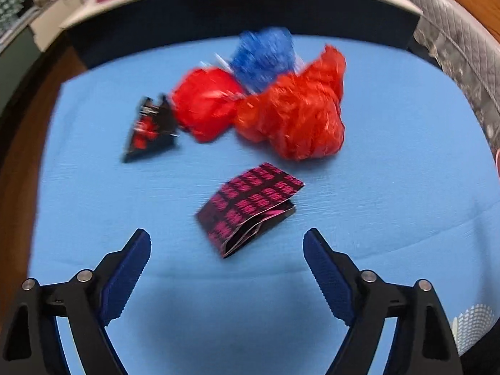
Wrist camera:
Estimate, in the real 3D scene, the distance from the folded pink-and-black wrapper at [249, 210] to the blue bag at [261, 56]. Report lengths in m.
About 0.140 meters.

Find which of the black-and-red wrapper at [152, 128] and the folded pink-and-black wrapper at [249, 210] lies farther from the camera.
The black-and-red wrapper.

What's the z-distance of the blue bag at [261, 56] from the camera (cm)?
About 18.3 centimeters.

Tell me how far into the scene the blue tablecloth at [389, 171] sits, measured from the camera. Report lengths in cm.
About 17.8 centimeters.

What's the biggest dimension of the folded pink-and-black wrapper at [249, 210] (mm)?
About 77 millimeters.

